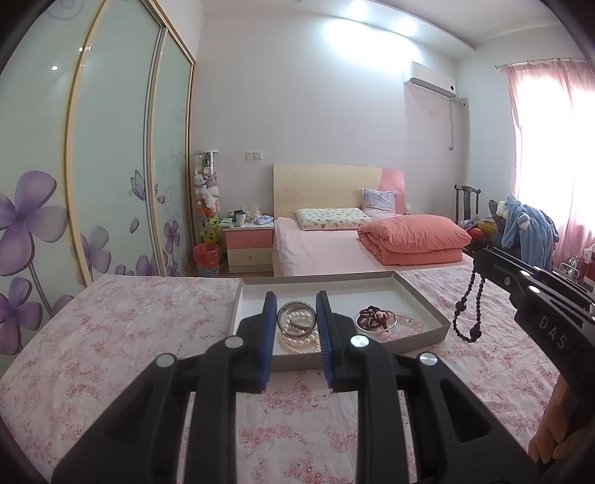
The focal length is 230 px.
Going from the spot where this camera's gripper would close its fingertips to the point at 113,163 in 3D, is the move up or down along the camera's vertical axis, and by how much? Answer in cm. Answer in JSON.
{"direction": "up", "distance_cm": 46.7}

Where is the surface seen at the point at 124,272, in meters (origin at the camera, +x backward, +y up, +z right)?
(-1.029, -0.171, -0.992)

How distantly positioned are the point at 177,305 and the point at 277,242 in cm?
145.3

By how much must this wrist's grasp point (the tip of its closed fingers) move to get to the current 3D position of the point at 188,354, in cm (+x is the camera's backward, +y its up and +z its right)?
(-14.0, -12.4, -15.4)

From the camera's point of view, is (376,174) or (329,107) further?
(376,174)

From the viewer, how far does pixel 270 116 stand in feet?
6.868

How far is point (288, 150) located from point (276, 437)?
2361 millimetres

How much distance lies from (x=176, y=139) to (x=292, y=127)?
1.159 metres

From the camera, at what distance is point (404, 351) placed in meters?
0.277

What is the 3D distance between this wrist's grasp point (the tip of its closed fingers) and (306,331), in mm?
220

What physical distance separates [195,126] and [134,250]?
1.511 meters

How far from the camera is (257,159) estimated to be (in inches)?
87.11

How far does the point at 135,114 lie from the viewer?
100.9 cm

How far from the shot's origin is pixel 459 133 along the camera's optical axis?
2.378 m

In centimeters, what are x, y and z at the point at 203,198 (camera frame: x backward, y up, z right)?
(-204.8, 42.1, -89.4)

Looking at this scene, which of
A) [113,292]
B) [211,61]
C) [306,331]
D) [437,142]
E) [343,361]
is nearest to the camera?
[343,361]

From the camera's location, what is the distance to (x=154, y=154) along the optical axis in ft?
4.416

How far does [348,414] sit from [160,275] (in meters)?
1.720

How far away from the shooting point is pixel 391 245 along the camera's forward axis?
125.8cm

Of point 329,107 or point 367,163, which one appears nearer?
point 329,107

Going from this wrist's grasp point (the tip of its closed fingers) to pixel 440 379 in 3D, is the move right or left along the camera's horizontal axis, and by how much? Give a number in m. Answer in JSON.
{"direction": "right", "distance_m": 0.045}

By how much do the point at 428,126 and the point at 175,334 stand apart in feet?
10.538

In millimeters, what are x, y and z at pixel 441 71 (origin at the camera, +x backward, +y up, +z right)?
(-2036, 2424, 2048)

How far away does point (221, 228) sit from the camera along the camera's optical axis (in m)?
2.073

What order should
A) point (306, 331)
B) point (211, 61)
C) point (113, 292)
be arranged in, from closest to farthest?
point (306, 331) → point (113, 292) → point (211, 61)

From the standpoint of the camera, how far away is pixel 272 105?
6.739 ft

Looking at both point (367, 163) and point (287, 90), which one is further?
point (367, 163)
